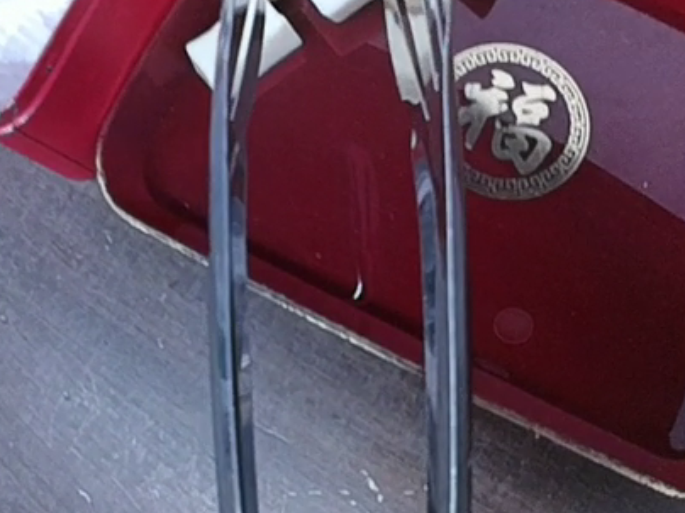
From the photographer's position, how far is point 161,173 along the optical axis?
0.196 m

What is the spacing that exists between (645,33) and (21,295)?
25.4 centimetres

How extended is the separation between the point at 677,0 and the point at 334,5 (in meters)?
0.126

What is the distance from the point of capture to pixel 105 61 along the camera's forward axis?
0.169m

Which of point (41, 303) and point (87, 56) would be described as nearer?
point (87, 56)

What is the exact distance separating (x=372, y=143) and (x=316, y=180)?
22 mm

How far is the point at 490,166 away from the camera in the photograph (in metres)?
0.178

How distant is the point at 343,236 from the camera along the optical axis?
0.182 m

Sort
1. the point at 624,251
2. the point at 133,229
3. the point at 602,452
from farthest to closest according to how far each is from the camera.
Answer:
the point at 133,229, the point at 624,251, the point at 602,452

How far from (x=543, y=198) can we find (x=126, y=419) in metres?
0.158

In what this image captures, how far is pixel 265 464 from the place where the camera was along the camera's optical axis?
0.176m

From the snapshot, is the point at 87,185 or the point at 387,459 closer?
the point at 387,459

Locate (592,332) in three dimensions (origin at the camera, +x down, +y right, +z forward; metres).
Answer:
(0.023, 0.077, 0.165)

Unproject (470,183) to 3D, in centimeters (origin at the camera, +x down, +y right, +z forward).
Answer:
(-2.3, 4.0, 17.8)

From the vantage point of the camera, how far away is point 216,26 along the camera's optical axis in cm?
18.3

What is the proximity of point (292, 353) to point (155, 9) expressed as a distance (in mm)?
125

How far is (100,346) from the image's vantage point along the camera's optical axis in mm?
192

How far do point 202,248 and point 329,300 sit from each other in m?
0.043

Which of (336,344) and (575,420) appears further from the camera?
(336,344)

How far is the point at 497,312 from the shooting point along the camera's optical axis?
0.171 m

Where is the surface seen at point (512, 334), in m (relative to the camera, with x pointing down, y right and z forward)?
(0.024, 0.052, 0.169)

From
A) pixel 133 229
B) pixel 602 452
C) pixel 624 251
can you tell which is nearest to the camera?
pixel 602 452

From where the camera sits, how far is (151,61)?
0.612ft
